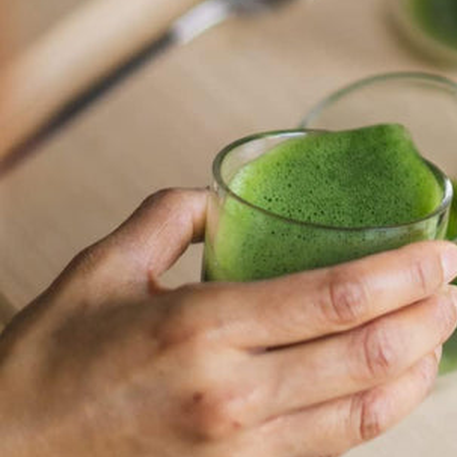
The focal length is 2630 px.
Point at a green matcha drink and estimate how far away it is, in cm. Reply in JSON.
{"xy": [317, 199], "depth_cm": 70.0}
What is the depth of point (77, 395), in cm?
67.9
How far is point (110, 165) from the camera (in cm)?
83.2
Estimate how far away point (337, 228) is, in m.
0.684
